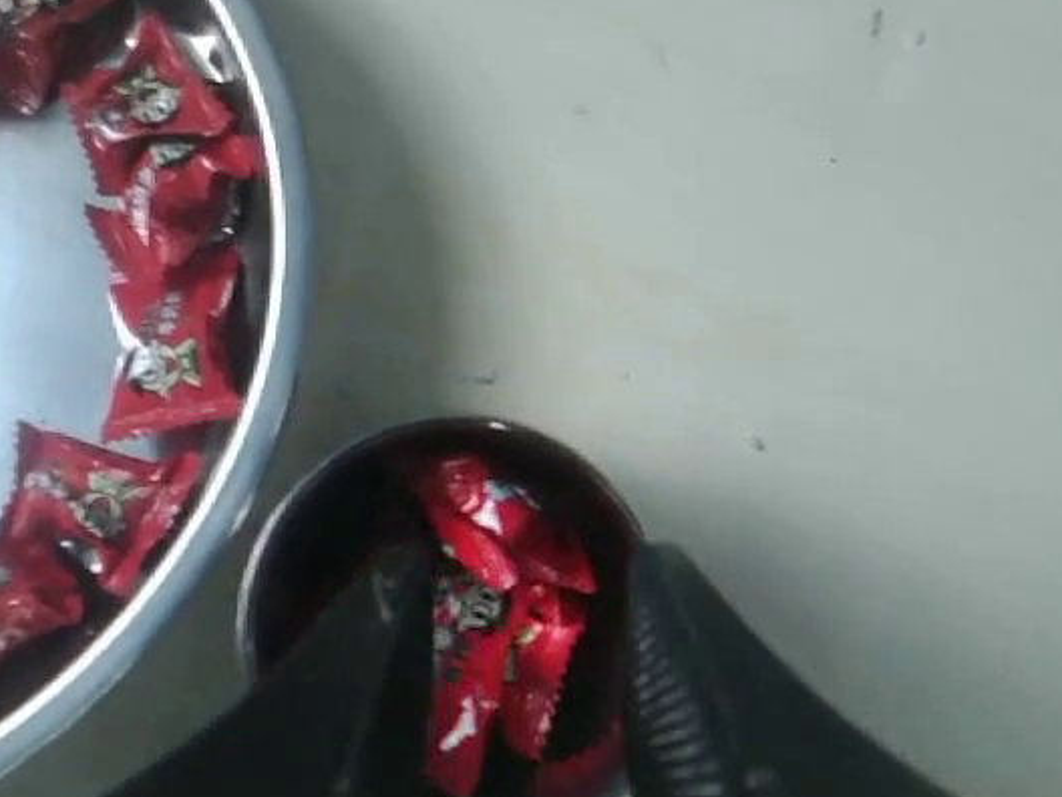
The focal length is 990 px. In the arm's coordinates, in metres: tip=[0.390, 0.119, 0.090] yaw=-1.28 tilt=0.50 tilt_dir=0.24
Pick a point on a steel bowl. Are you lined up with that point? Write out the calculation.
Steel bowl: at (13, 276)
Where the gripper would land: (521, 575)
Offset right in the picture ≈ -0.115 m
Offset up in the picture ≈ 0.061 m
Picture right, in the arm's axes = (cos(yaw), sin(yaw)) = (cos(-1.28), sin(-1.28)) = (0.287, -0.958)
Picture up, in the arm's axes = (-sin(yaw), cos(yaw)) = (0.958, 0.287)
Move = offset right × picture right + offset up × picture up = -0.115 × (0.287, -0.958) + 0.061 × (0.958, 0.287) = (0.025, 0.128) m
Goal = tip + move = (0.390, 0.119) + (0.025, 0.128) = (0.415, 0.247) m
Distance to move = √(0.025² + 0.128²) = 0.130 m
Lined up (within 0.02 m)? 0.130 ≥ 0.02, so no
